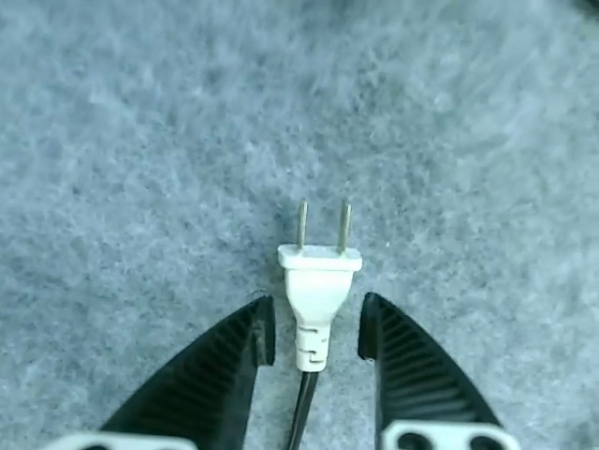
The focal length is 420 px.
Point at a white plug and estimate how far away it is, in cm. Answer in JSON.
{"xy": [319, 271], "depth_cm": 11.4}
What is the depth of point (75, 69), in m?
0.112
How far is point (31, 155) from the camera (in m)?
0.117
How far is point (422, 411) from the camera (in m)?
0.081
